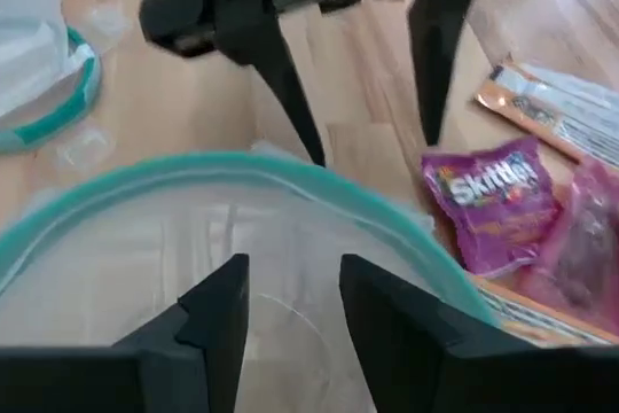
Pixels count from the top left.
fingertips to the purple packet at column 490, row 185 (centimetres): 16.6
